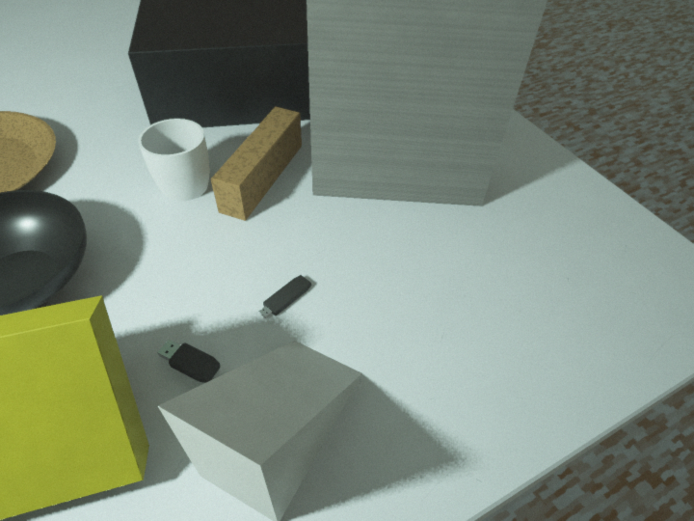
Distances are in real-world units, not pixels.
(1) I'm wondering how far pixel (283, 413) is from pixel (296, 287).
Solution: 13.8 cm.
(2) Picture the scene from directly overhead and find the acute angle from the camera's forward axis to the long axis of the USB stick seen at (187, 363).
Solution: 65 degrees.
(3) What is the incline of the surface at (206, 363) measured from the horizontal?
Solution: 5 degrees.
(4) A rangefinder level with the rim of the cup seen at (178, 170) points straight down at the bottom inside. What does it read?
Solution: 5.0 cm.
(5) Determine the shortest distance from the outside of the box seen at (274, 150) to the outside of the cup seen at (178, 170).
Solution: 2.0 cm.
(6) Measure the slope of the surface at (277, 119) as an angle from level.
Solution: 0 degrees.
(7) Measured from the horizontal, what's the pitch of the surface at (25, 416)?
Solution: 60 degrees.
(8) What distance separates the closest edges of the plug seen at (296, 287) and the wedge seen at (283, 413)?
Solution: 2.5 cm.
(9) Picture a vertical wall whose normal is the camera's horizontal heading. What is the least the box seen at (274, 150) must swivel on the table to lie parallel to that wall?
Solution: 69 degrees.
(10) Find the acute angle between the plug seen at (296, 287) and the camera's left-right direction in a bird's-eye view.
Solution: 48 degrees.
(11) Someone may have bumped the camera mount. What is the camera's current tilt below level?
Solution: 49 degrees.
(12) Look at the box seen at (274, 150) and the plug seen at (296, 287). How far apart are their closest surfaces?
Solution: 8.0 cm.
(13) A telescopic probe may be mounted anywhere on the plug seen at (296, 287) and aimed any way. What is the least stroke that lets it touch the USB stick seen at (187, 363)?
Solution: 4.7 cm.
